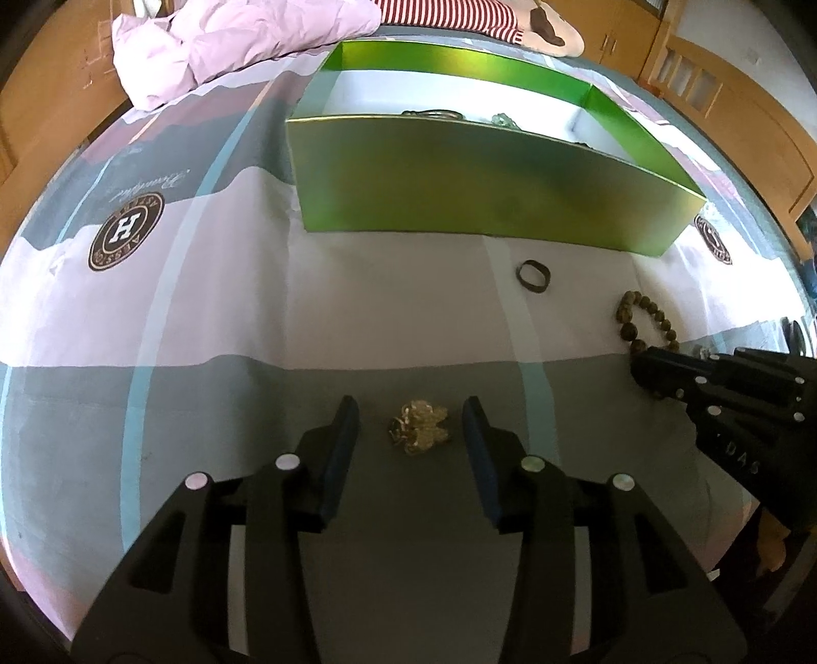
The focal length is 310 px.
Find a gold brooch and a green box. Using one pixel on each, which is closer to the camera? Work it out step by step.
Gold brooch: at (419, 426), depth ~ 11.4 cm
Green box: at (459, 194), depth ~ 15.1 cm
Depths: 11.4 < 15.1
Closer: gold brooch
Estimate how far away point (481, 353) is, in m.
0.143
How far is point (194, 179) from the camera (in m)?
0.190
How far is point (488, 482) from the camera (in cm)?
7.5
